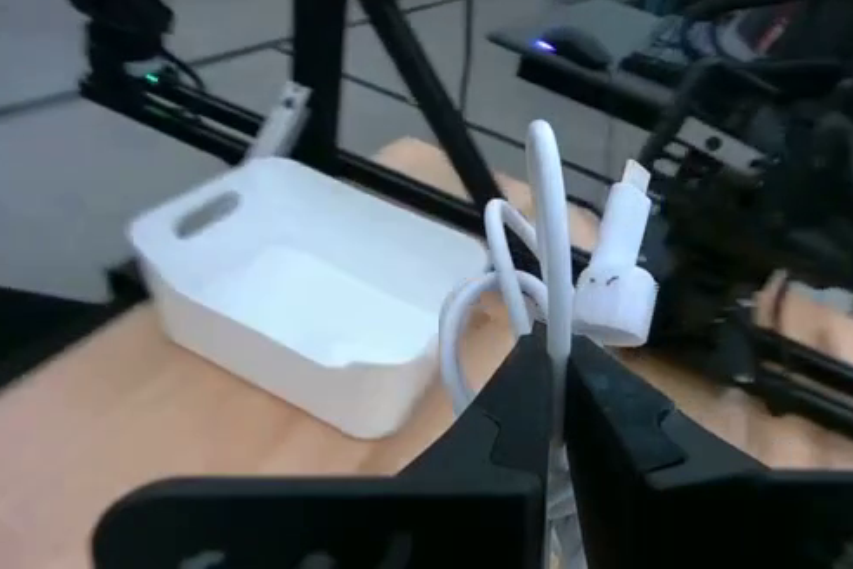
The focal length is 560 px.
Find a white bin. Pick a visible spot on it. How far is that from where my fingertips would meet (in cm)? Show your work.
Where the fingertips would meet: at (558, 352), depth ≈ 10.9 cm
White bin: at (302, 274), depth ≈ 43.2 cm
Forward = object depth − fingertip depth = 43.2 − 10.9 = 32.3 cm
Right of the fingertips ≈ -16.8 cm
Down from the fingertips ≈ -0.5 cm
Straight-line distance = √(forward² + right² + down²) = √(32.3² + (-16.8)² + (-0.5)²) = 36.4 cm
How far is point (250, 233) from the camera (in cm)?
40.4
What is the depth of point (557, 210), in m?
0.101
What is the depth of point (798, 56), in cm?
28.2
